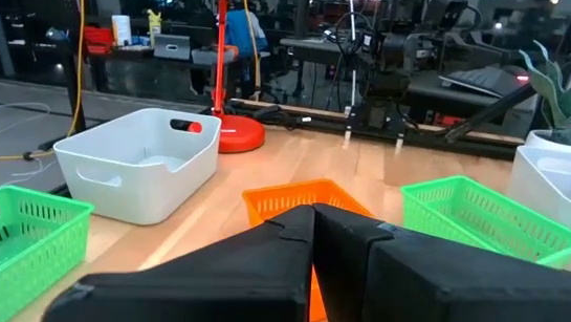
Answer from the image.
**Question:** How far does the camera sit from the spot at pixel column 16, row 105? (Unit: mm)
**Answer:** Close to 3217 mm.

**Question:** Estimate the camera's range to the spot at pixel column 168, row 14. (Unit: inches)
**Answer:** It's 126.0 in away.

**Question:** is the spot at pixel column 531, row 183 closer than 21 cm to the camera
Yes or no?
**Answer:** no

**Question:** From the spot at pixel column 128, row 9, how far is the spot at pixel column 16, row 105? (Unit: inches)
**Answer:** Around 56.5 in, point to point.

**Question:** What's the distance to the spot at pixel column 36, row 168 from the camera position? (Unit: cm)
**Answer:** I'd estimate 216.0 cm.

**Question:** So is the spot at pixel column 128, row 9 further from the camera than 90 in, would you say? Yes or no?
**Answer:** yes

